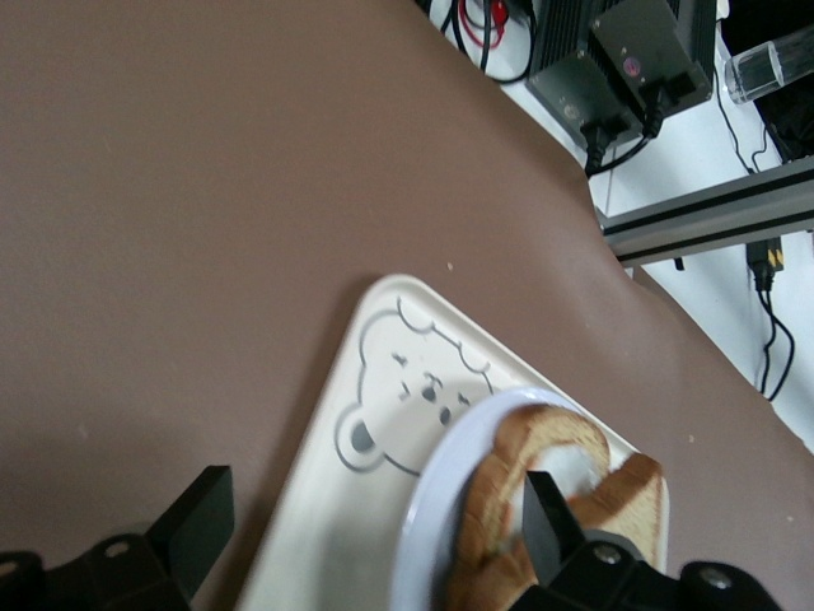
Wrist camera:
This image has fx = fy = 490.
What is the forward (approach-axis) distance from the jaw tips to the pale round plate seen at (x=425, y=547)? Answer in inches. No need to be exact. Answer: The fingertips would draw level with the pale round plate seen at (x=425, y=547) after a forward move of 3 in.
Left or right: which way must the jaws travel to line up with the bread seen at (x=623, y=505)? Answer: With the gripper as reference, the bread seen at (x=623, y=505) sits to the right.
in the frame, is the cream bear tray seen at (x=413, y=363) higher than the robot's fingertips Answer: Yes.
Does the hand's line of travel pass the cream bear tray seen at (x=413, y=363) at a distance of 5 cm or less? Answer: Yes
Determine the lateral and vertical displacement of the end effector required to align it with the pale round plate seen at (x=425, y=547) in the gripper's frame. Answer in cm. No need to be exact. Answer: The sideways and vertical offset from the gripper's axis to the pale round plate seen at (x=425, y=547) is 2 cm right and 7 cm down.
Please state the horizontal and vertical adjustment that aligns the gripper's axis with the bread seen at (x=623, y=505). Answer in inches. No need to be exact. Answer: To center the bread seen at (x=623, y=505) on the tool axis, the gripper moves 5 in right and 2 in down.
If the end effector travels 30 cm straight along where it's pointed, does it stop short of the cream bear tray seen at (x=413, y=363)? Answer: No
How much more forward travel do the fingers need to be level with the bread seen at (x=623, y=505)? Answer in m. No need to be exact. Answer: The axial distance from the jaws to the bread seen at (x=623, y=505) is 0.09 m.
